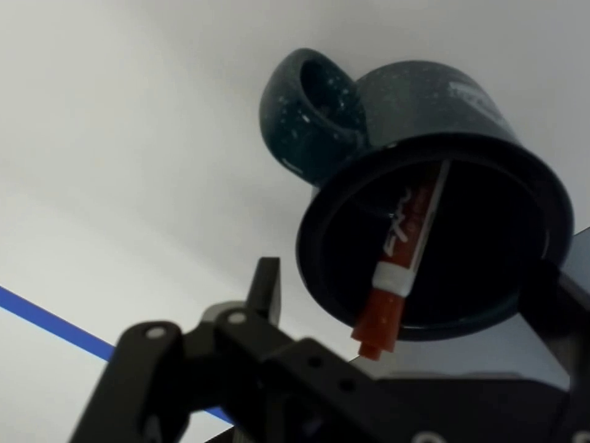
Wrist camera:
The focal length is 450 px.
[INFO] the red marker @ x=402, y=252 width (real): 1.6 cm
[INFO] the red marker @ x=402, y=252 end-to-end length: 8.0 cm
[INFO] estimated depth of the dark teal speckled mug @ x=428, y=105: 17.4 cm
